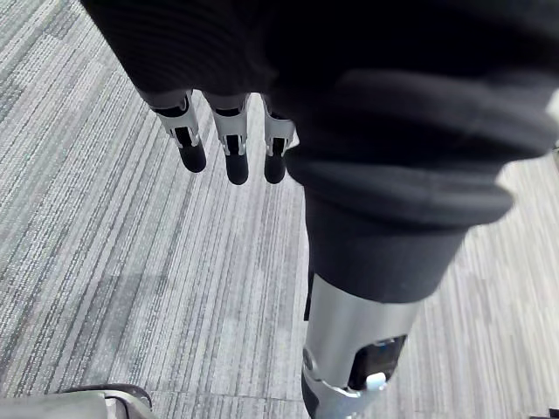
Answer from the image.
Determine whether the spot at (132, 50) is located at a distance greater than 3.7 centimeters from the camera. yes
Compute the depth of the spot at (196, 59) in camera coordinates. Answer in centimetres. 6.8 centimeters
Which one is less deep in the scene, the spot at (302, 181) or the spot at (177, 125)? the spot at (302, 181)
Between the spot at (368, 366) and the spot at (199, 17), what's closest to the camera? the spot at (199, 17)
Where along the depth axis is the spot at (170, 69), counting from the camera in centimetres? 7.2 centimeters
